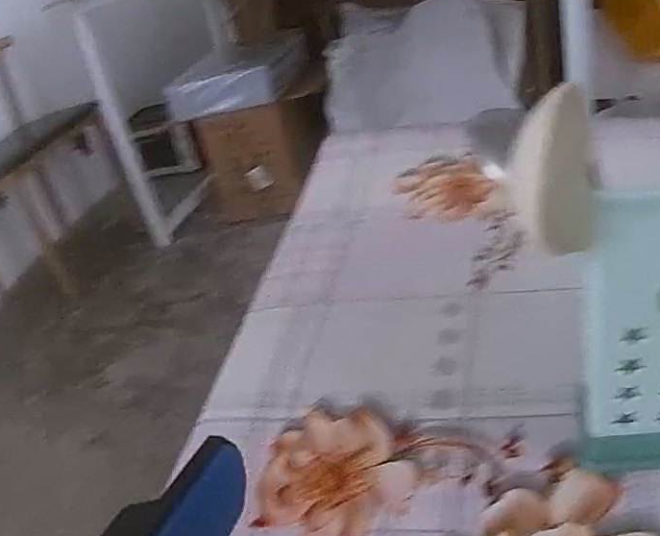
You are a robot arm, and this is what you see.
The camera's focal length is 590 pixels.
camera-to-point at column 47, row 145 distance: 1.36 metres.
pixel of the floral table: column 327, row 309
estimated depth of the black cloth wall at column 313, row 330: Not found.
